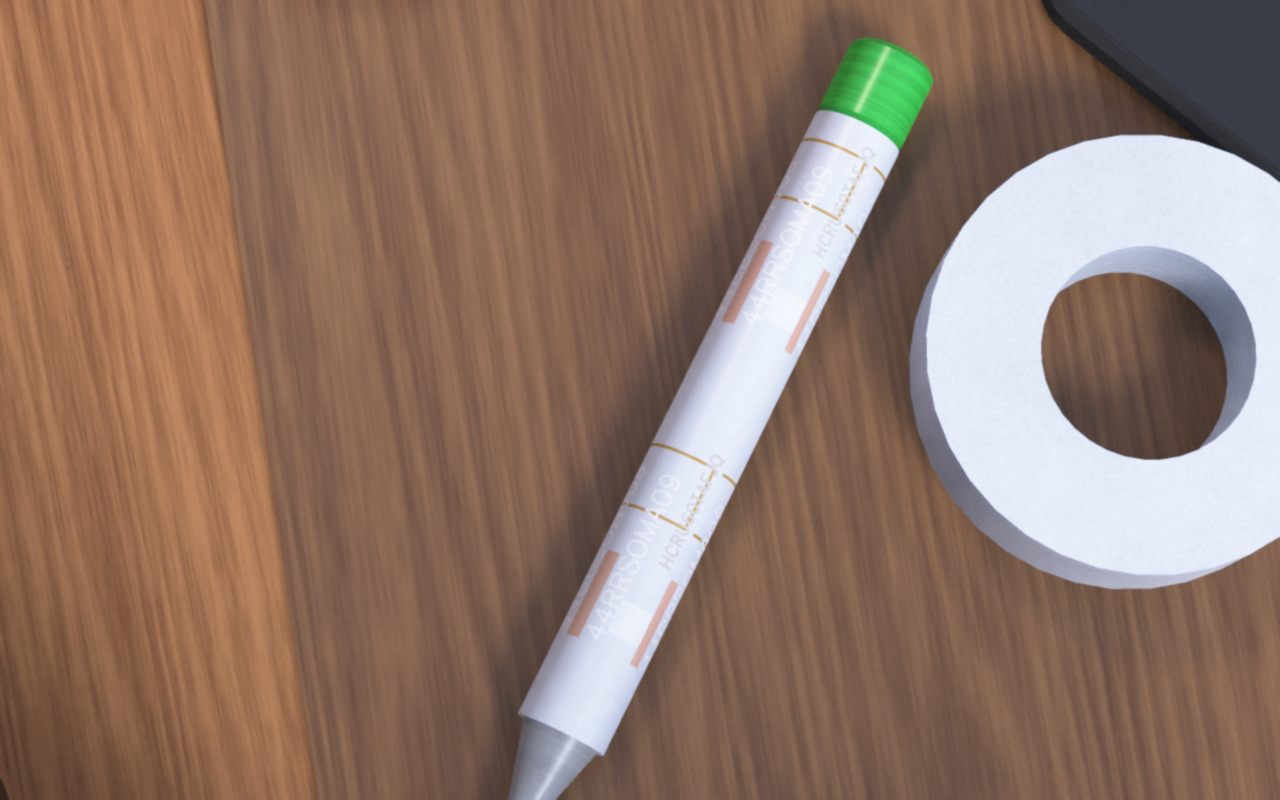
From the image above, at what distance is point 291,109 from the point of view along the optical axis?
1.663ft

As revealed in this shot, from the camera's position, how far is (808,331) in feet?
1.627

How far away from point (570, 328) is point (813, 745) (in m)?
0.073

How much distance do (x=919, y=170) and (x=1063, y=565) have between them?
6.6cm

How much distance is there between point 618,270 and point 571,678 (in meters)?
0.065

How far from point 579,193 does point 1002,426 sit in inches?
2.94

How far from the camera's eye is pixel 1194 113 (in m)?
0.507

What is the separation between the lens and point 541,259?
19.89 inches

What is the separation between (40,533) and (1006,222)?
0.151 m

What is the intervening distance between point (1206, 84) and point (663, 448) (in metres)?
0.101

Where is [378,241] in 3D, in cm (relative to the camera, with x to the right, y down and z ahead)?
(-4.0, -2.4, 50.4)

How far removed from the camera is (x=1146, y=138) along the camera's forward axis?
0.494 meters

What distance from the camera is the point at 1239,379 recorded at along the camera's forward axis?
499mm

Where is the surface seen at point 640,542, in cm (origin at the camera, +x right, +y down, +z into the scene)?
(0.0, 2.1, 48.5)

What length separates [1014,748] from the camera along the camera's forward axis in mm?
497

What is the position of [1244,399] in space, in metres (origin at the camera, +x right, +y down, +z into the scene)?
(0.089, 0.000, 0.491)

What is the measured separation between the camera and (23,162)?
19.88 inches

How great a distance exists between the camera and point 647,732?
19.45 inches
